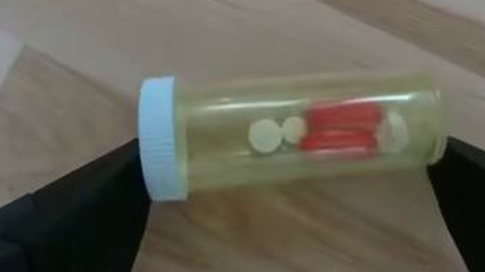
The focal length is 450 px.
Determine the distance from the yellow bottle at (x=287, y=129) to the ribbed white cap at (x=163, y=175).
~3 cm
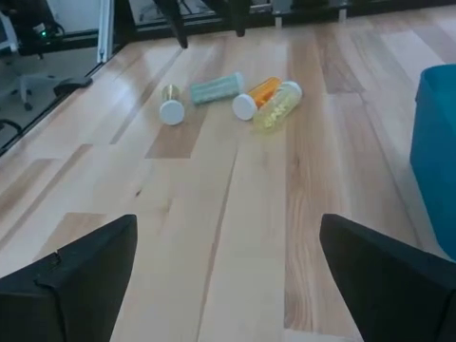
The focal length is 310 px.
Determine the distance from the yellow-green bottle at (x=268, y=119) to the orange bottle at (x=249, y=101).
~3 cm
